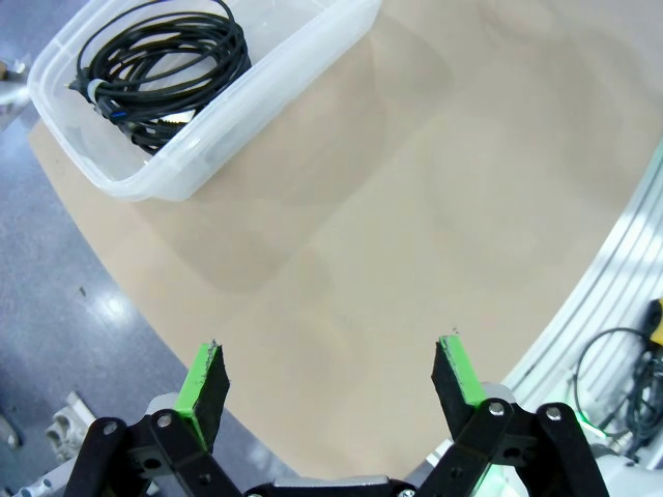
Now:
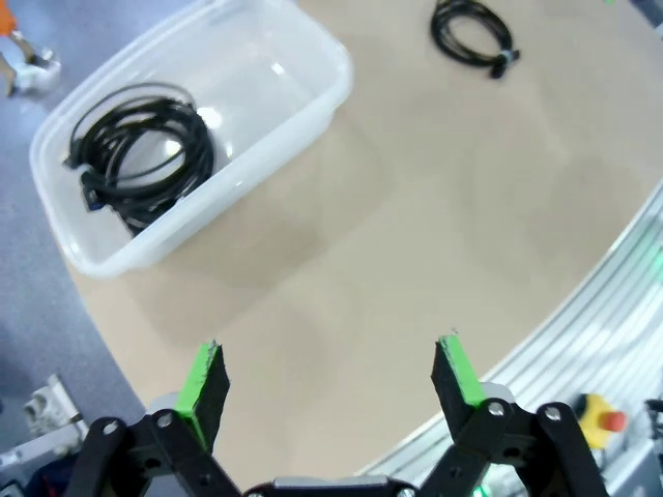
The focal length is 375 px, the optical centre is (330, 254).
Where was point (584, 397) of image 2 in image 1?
[653, 306]
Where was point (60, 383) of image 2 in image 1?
[80, 400]
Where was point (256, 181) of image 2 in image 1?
[305, 86]
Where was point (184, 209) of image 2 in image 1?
[242, 94]
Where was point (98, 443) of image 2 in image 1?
on the gripper
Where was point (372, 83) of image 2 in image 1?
out of view
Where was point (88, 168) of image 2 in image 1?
[102, 81]
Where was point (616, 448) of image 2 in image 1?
out of view
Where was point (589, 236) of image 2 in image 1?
[642, 127]
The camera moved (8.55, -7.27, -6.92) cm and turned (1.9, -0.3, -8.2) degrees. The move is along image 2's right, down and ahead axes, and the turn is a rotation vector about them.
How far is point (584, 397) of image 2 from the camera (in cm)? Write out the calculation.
In image 1: (653, 306)
Lens distortion: too large to triangulate
Depth ≈ 54.2 cm
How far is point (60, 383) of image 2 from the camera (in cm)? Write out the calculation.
In image 1: (80, 400)
Lens distortion: too large to triangulate
Depth ≈ 122.5 cm
